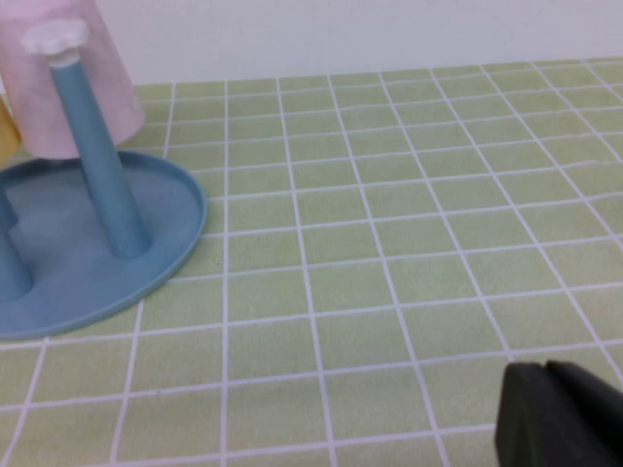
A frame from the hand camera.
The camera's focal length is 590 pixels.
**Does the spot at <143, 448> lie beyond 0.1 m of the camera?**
yes

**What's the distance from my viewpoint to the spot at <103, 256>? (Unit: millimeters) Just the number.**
383

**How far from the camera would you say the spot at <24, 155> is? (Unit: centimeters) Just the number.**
46.5

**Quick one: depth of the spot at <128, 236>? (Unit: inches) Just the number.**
14.6

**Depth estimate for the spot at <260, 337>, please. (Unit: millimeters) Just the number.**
332

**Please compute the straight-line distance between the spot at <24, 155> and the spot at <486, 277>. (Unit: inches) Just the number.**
14.1

